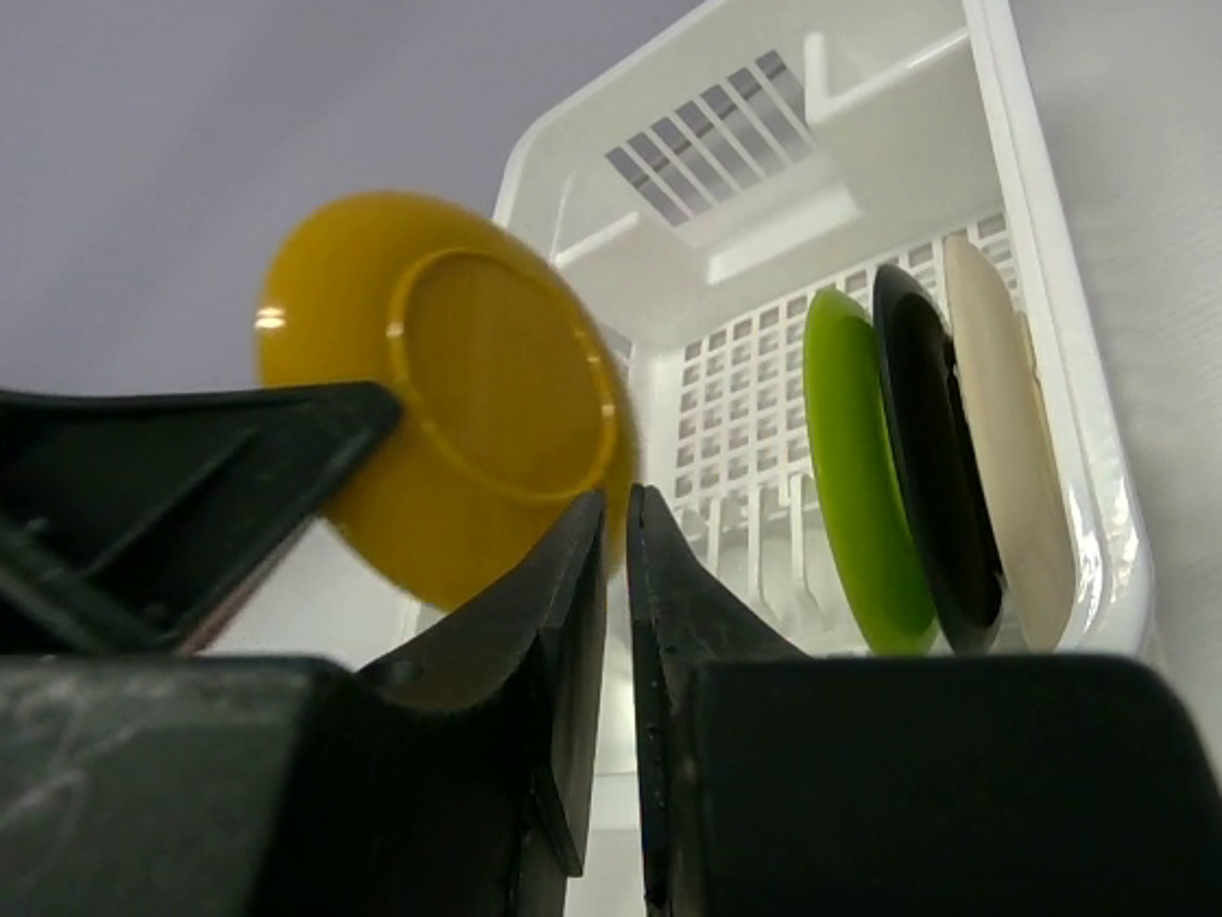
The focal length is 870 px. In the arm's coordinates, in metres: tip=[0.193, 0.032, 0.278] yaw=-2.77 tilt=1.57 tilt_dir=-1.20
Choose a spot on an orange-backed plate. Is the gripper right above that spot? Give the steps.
Orange-backed plate: pixel (404, 293)
Where the gripper would land: (1125, 811)
Offset right in the picture ≈ -0.078 m
Offset up in the picture ≈ 0.103 m
Picture right, in the arm's axes = (cos(yaw), sin(yaw)) = (cos(-2.77), sin(-2.77)) = (-0.932, -0.363)
Picture up, in the arm's axes = (-sin(yaw), cos(yaw)) = (0.363, -0.932)
Move = offset right × picture right + offset up × picture up = -0.078 × (-0.932, -0.363) + 0.103 × (0.363, -0.932) = (0.110, -0.068) m
Goal = tip + move = (0.193, 0.032) + (0.110, -0.068) = (0.303, -0.036) m
Distance to move = √(0.110² + (-0.068)²) = 0.129 m
Lined up (within 0.02 m)? 0.129 ≥ 0.02, so no
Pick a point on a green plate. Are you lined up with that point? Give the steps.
Green plate: pixel (854, 468)
Where the gripper would land: (1125, 811)
Offset right in the picture ≈ -0.013 m
Offset up in the picture ≈ 0.080 m
Picture right, in the arm's axes = (cos(yaw), sin(yaw)) = (cos(-2.77), sin(-2.77)) = (-0.932, -0.363)
Picture up, in the arm's axes = (-sin(yaw), cos(yaw)) = (0.363, -0.932)
Move = offset right × picture right + offset up × picture up = -0.013 × (-0.932, -0.363) + 0.080 × (0.363, -0.932) = (0.041, -0.070) m
Goal = tip + move = (0.193, 0.032) + (0.041, -0.070) = (0.234, -0.038) m
Distance to move = √(0.041² + (-0.070)²) = 0.081 m
Lined up (within 0.02 m)? 0.081 ≥ 0.02, so no
